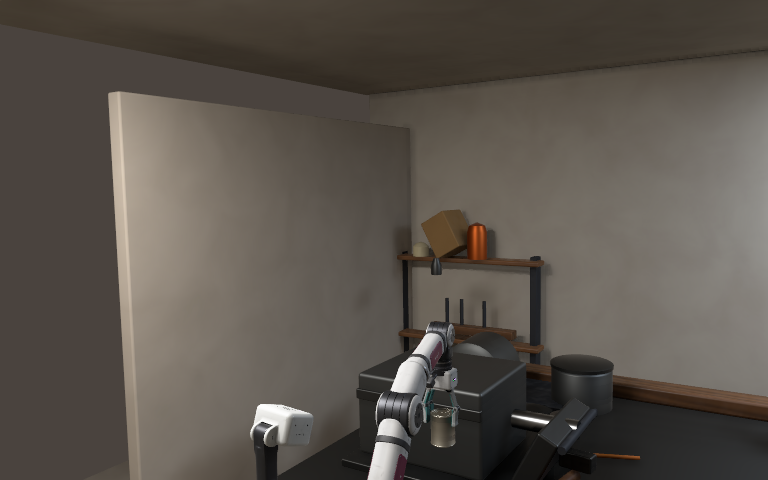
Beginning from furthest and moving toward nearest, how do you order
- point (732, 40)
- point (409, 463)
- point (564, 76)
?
point (564, 76) > point (732, 40) > point (409, 463)

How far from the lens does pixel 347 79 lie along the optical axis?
3.684 meters

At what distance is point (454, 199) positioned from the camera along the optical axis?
157.76 inches

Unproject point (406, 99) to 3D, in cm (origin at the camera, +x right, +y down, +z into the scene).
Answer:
(14.8, -92.2, 413.2)

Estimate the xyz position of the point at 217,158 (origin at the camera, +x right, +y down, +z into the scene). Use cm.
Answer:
(-72.6, -35.5, 274.8)

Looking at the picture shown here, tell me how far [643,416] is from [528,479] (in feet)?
3.286

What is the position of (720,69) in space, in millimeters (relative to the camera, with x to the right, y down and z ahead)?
(1686, -854, 3156)

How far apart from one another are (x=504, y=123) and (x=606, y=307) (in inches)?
48.29

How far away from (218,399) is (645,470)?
5.810ft

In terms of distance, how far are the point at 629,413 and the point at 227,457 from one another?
1.850 m

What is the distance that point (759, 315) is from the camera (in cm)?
315.6

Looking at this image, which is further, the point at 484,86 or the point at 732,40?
the point at 484,86

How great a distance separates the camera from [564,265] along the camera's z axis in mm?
3664

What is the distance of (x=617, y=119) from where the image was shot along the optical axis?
3.439 meters

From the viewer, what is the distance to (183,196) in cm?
259.9

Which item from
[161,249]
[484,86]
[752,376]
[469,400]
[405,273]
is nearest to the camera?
[469,400]

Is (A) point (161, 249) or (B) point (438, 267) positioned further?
(B) point (438, 267)

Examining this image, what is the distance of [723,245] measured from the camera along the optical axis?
321.6 cm

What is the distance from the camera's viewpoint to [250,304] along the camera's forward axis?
9.666 feet

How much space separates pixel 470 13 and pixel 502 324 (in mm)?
2139

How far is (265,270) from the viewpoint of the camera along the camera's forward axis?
9.923ft

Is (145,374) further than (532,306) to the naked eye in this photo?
No

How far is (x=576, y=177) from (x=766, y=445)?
1643mm
